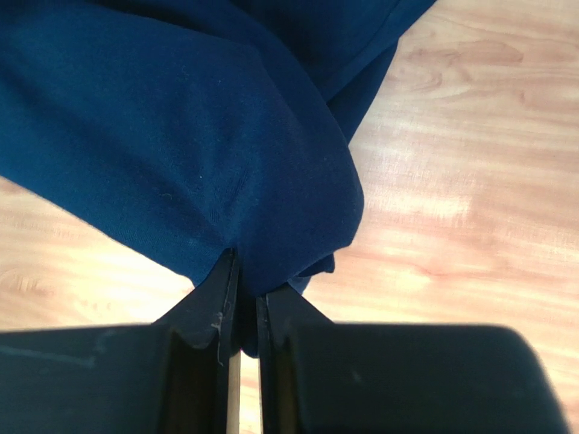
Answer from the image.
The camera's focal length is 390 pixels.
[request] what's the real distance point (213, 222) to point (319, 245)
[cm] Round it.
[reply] The vector from point (213, 222) to point (319, 245) has a length of 4 cm.
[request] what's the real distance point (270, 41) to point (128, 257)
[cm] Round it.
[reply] The vector from point (270, 41) to point (128, 257) has a length of 19 cm.
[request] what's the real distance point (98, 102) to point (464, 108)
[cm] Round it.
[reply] The vector from point (98, 102) to point (464, 108) has a length of 18 cm.
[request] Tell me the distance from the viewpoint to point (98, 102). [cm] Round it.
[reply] From the lens, point (98, 102) is about 14 cm away.
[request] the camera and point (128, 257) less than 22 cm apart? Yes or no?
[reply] No
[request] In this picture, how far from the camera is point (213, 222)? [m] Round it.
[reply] From the viewpoint of this photo, point (213, 222) is 0.14 m away.
